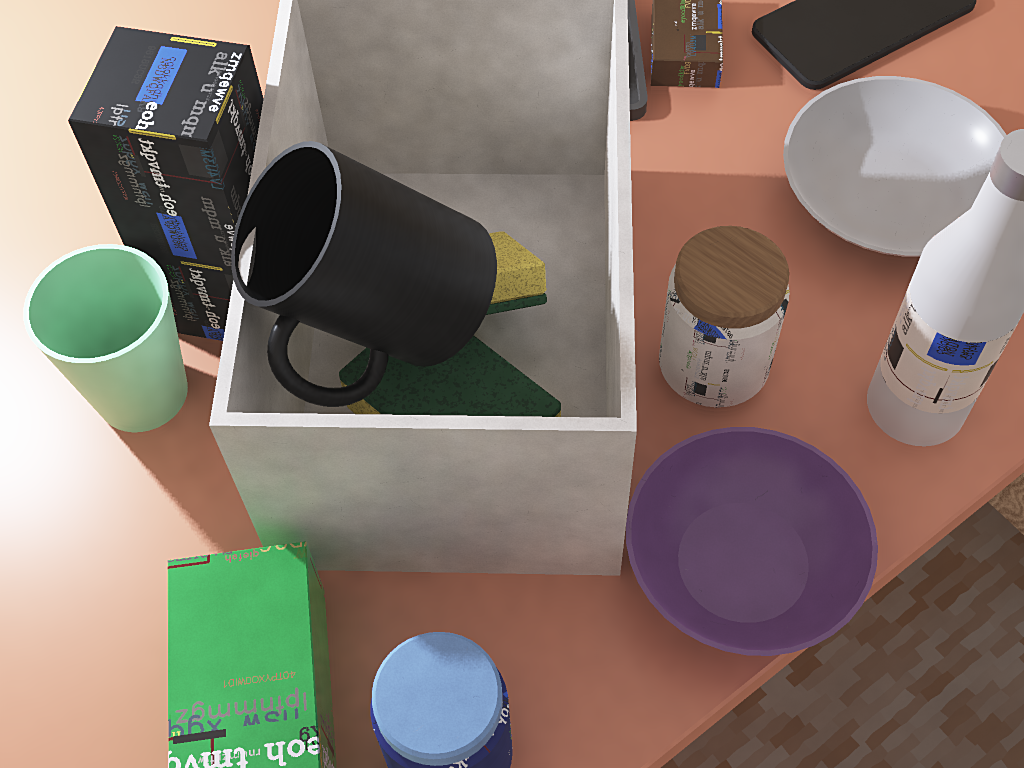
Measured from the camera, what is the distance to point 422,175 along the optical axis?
3.016 feet

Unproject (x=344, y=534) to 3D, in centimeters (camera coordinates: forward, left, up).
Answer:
(73.0, 9.1, -8.2)

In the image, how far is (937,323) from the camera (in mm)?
706

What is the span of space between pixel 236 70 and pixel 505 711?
14.09 inches

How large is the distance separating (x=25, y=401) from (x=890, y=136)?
59.9 cm

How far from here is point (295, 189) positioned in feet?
2.270

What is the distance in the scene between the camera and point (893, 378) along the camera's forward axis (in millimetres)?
771

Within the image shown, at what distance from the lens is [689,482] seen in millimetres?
777

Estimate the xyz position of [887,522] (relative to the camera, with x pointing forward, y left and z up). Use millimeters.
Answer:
(780, -219, -81)

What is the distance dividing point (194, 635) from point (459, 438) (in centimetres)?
17.8

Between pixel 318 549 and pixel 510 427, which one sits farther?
pixel 318 549

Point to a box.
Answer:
(686,43)

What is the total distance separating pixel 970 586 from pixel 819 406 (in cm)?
81.3

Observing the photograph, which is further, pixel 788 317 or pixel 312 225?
pixel 788 317

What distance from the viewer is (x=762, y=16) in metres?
0.984

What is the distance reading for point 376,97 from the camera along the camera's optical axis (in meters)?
0.857

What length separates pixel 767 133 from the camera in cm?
93.5

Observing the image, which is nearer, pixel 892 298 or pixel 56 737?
pixel 56 737
